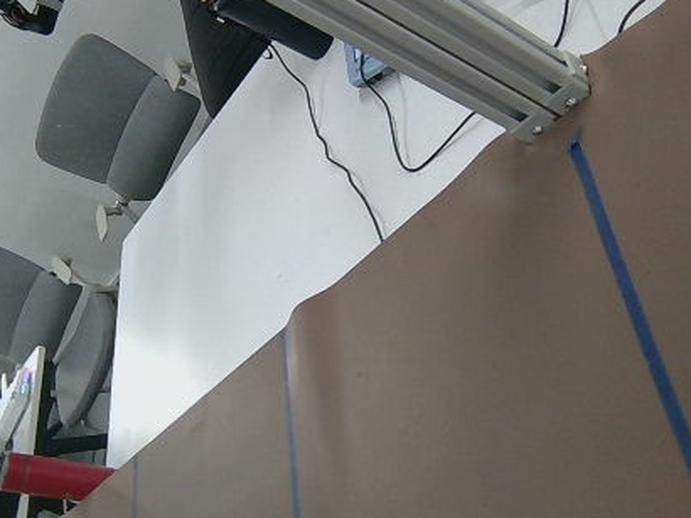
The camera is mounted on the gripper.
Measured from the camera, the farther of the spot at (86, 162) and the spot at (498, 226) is the spot at (86, 162).
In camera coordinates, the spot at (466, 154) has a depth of 86.3 centimetres.
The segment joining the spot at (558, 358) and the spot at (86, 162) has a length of 223.4 centimetres.
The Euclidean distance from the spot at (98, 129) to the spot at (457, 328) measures 208.2 centimetres.
